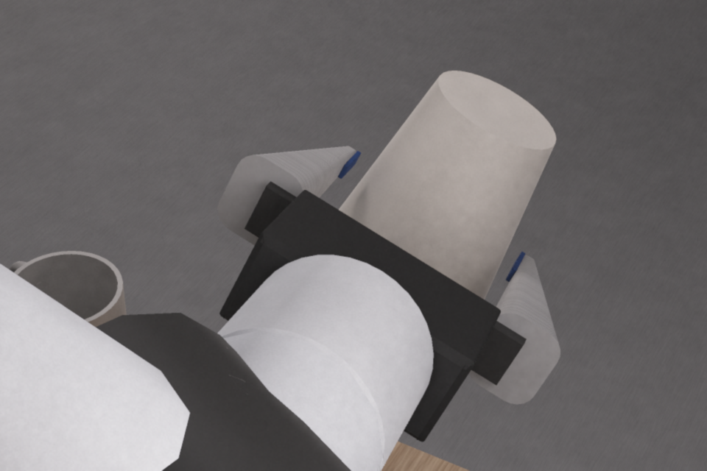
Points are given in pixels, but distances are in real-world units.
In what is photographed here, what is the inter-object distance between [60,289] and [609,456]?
1.326 metres

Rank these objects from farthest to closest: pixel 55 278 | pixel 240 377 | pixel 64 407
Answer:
pixel 55 278, pixel 240 377, pixel 64 407

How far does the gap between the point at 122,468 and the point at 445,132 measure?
1.001 feet

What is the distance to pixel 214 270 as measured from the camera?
7.657 feet

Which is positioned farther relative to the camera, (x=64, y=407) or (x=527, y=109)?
(x=527, y=109)

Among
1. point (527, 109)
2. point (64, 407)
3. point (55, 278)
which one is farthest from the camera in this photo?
point (55, 278)

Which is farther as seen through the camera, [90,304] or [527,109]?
[90,304]

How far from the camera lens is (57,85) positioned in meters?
2.769

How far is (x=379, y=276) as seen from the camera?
508mm

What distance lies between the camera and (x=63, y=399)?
0.359 m

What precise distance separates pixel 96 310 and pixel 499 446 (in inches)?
49.49

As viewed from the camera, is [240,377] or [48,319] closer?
[48,319]

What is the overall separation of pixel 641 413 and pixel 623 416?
0.030 meters

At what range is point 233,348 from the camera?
44.4 centimetres

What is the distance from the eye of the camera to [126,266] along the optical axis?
233.7 centimetres

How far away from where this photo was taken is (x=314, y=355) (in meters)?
0.449

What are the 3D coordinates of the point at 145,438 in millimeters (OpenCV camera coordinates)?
(-55, 54, 369)

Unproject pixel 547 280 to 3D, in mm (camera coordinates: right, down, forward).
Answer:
(326, 76, 2331)

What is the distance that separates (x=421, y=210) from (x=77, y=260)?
0.938 feet

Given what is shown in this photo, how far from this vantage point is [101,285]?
2.787 feet

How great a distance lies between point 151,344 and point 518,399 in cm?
22.3

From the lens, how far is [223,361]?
0.414m

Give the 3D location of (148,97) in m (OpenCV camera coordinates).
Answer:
(-0.405, -0.273, 2.741)
